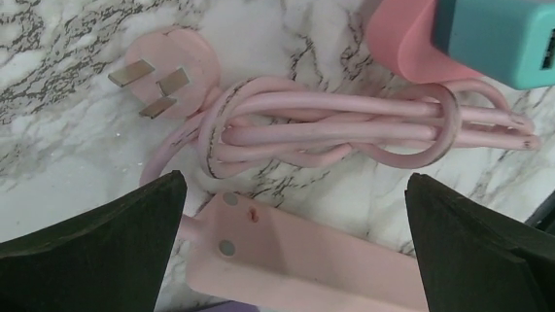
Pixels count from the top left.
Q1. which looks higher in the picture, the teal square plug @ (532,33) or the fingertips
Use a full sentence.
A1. The teal square plug @ (532,33) is higher in the picture.

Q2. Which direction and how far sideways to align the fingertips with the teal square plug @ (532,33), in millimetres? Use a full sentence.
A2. Measured sideways from the fingers, the position of the teal square plug @ (532,33) is 67 millimetres to the right.

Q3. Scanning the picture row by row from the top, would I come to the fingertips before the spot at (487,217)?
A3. Yes.

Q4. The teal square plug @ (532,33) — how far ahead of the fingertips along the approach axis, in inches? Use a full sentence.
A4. Depth-wise, along the approach, the teal square plug @ (532,33) lies in front of the fingers by 0.3 inches.

